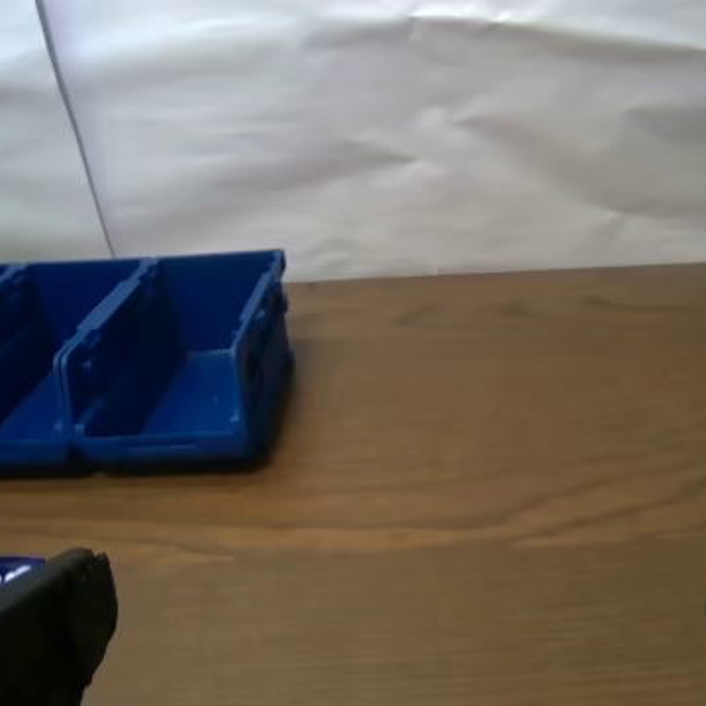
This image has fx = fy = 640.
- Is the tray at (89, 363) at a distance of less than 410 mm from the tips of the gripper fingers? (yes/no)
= yes
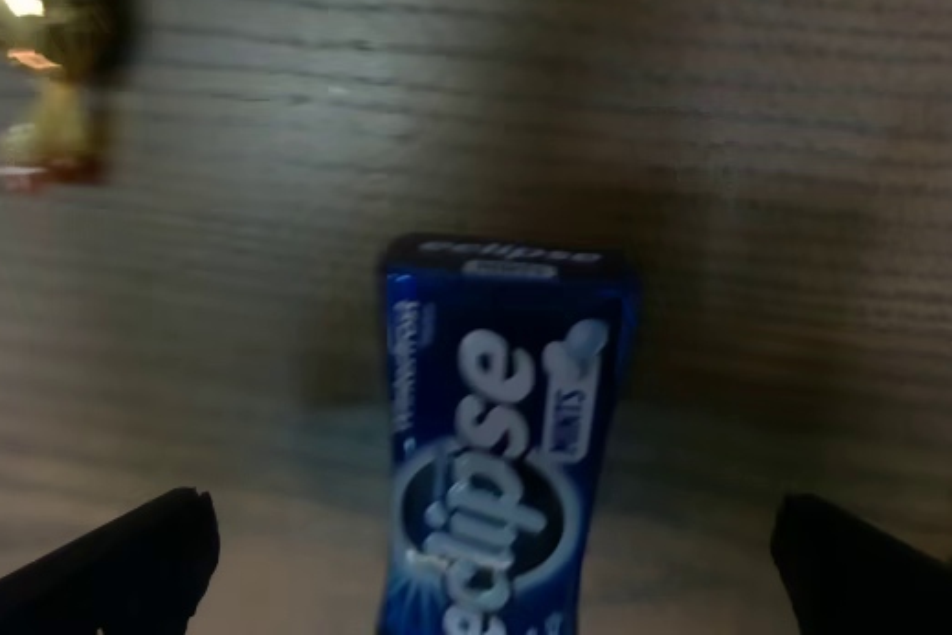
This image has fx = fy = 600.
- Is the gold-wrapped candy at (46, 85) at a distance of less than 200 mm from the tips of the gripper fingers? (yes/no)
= yes
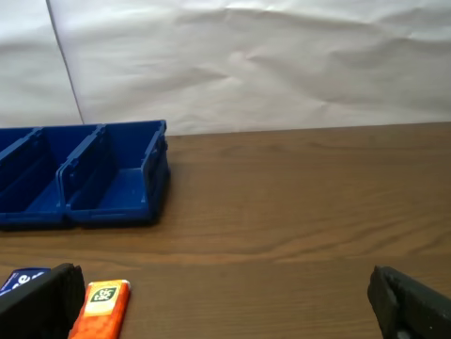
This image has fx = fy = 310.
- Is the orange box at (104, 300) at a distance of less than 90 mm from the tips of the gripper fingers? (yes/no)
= no
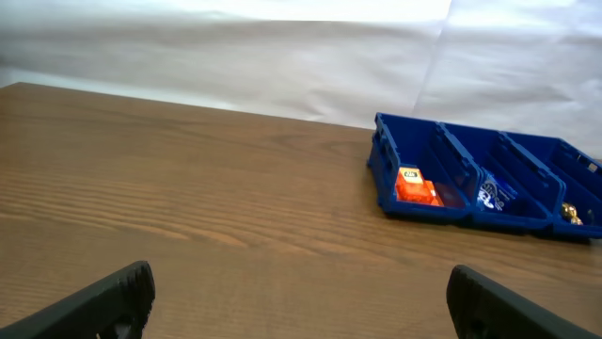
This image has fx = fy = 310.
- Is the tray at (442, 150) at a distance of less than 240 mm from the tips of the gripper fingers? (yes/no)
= no
